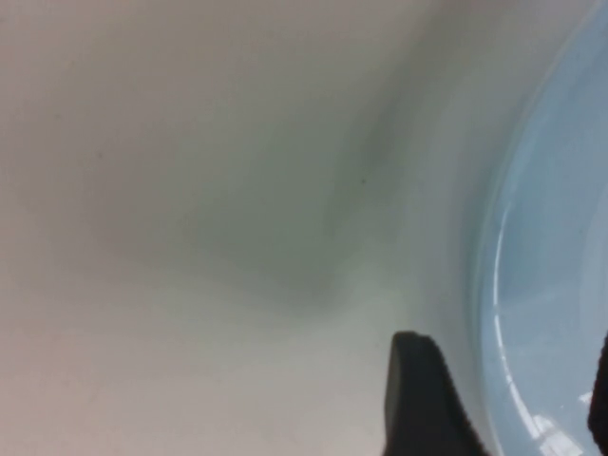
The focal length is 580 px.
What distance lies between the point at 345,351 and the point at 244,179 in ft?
0.171

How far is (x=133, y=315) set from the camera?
0.142 metres

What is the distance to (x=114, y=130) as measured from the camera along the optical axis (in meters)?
0.136

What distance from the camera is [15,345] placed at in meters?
0.143

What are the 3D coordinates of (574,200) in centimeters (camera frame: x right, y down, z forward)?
(6.9, -0.8, 14.9)

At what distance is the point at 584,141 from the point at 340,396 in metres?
0.091

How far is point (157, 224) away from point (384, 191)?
0.187ft

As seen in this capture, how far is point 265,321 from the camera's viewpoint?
147 mm

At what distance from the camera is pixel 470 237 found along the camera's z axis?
0.151 metres

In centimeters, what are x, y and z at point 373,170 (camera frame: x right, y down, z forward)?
(1.7, -1.6, 14.6)

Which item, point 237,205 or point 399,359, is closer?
point 399,359

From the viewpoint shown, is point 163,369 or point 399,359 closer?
point 399,359

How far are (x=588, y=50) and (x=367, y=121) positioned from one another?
0.192ft

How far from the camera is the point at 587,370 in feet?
0.510

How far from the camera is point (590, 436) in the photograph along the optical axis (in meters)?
0.157

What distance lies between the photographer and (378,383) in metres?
0.155

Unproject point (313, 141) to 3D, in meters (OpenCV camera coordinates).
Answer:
(0.002, -0.023, 0.143)

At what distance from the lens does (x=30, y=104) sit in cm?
13.3

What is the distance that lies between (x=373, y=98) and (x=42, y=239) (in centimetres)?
8.7

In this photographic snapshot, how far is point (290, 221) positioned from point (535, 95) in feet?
0.230

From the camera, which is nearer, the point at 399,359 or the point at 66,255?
the point at 399,359
